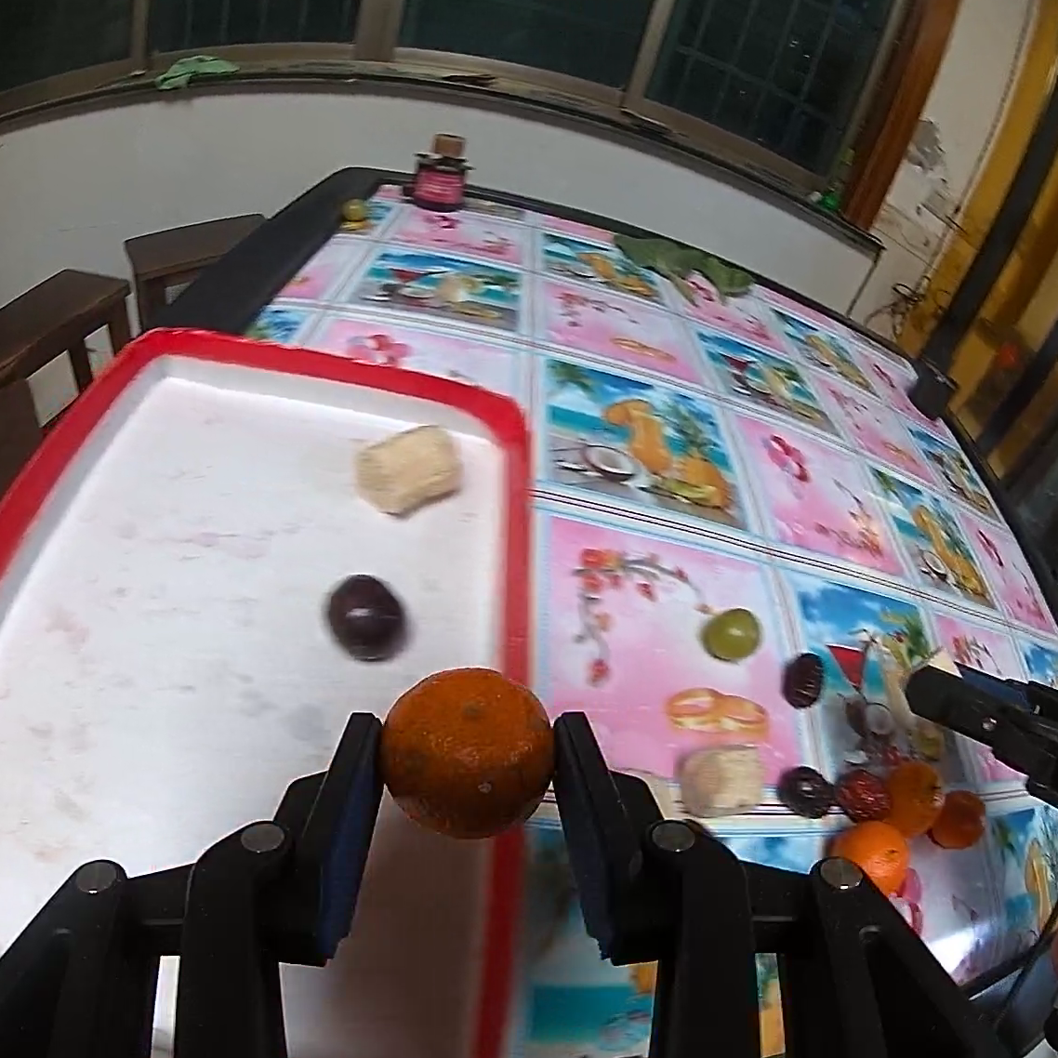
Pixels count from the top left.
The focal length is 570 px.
- the pale chunk @ (410, 469) len: 48 mm.
- distance from the pale chunk @ (410, 469) to the red-rimmed tray @ (508, 548): 52 mm.
- deeper of the dark round fruit @ (363, 616) and the pale chunk @ (410, 469): The pale chunk.
- width of the dark round fruit @ (363, 616) in scene: 31 mm.
